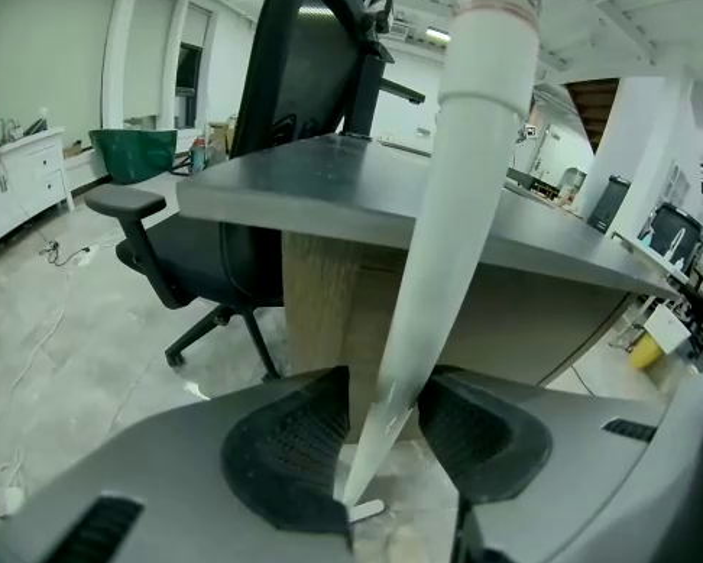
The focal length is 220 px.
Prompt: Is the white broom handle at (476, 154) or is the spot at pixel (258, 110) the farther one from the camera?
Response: The spot at pixel (258, 110).

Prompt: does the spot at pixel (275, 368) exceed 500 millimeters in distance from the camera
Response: Yes

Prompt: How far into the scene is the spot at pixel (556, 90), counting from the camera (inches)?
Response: The spot at pixel (556, 90) sits about 79.6 inches away.

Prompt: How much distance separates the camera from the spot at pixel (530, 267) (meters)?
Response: About 0.072 meters.

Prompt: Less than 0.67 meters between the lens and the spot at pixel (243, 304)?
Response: Yes

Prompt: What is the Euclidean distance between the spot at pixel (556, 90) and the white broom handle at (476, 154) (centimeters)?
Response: About 530.0 centimeters apart.

